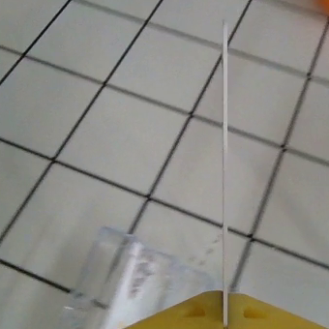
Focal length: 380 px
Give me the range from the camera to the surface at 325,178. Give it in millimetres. Around 352 mm.
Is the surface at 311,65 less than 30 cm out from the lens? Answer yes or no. No
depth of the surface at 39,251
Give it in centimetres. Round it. 34 cm from the camera.
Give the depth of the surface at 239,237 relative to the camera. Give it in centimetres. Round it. 33 cm.
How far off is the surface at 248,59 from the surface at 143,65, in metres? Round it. Roughly 0.12 m.
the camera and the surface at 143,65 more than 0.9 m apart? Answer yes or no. No
